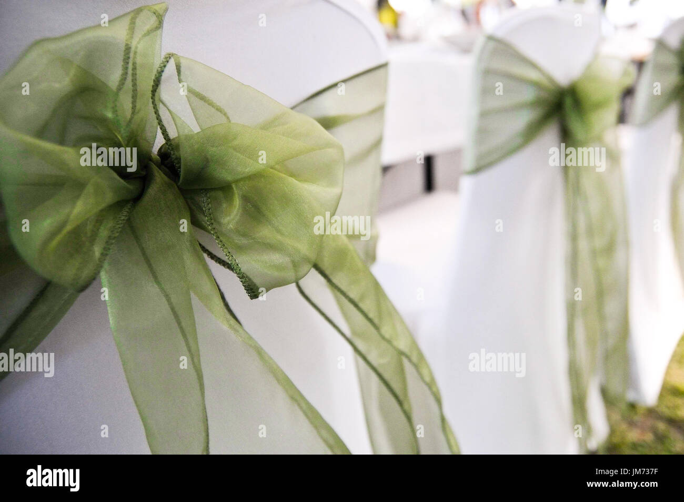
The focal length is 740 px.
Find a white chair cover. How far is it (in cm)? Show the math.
Position in the image: (515, 275)
Edge pixels: (499, 453), (543, 11)
Size in the image = √((543 − 499)² + (453 − 11)²) = 444 px
True size ≈ 85.8 cm
Distance = focal length × true size / size in the image = 740 × 85.8 / 444 = 143.0 cm
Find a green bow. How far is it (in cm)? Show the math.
Position in the image: (587, 193)
Edge pixels: (510, 45), (620, 396)
Size in the image = √((620 − 510)² + (396 − 45)²) = 368 px
True size ≈ 72.1 cm
Distance = focal length × true size / size in the image = 740 × 72.1 / 368 = 145.0 cm
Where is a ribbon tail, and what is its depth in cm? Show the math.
Position in the image: (595, 285)
Edge pixels: (584, 450), (606, 137)
Size in the image = √((606 − 584)² + (450 − 137)²) = 314 px
True size ≈ 65.0 cm
Distance = focal length × true size / size in the image = 740 × 65.0 / 314 = 153.2 cm
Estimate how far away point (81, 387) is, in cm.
82.7
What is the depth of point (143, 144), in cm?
81.2
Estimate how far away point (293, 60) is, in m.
0.901
